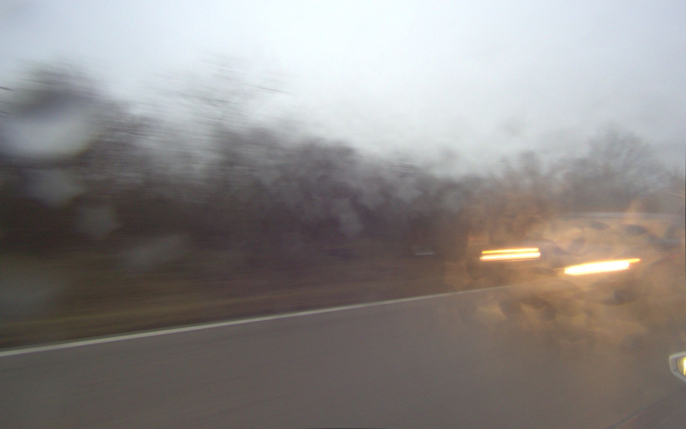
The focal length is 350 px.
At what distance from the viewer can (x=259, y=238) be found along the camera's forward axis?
9505 millimetres

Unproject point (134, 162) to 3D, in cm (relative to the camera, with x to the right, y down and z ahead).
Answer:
(-510, -126, 848)

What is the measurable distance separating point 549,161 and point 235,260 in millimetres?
20053

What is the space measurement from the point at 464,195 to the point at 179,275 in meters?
11.2

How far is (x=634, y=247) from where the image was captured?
5823 mm

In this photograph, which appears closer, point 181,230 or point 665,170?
point 181,230

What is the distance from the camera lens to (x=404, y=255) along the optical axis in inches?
428

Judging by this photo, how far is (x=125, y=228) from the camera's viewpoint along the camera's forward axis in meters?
8.23

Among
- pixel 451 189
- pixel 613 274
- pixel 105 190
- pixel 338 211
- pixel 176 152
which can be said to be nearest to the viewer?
pixel 613 274

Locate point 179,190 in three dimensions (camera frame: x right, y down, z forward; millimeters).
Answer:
(-4102, -634, 8707)

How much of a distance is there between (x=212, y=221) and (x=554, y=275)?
8.03m

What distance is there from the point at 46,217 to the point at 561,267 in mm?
10359

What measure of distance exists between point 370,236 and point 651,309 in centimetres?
695

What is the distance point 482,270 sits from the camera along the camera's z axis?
10.5m

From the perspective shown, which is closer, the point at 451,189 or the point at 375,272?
the point at 375,272

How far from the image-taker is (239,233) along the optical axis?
9351 millimetres

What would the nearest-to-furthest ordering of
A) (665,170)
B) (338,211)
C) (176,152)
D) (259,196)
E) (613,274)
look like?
(613,274), (176,152), (259,196), (338,211), (665,170)

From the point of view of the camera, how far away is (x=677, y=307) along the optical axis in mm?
6039

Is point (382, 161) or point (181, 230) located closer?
point (181, 230)

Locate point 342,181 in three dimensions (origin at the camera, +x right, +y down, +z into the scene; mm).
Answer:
(-115, -1100, 11419)

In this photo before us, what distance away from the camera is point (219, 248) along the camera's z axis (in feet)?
28.7

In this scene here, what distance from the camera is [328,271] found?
901cm

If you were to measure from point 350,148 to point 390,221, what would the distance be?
2812 mm
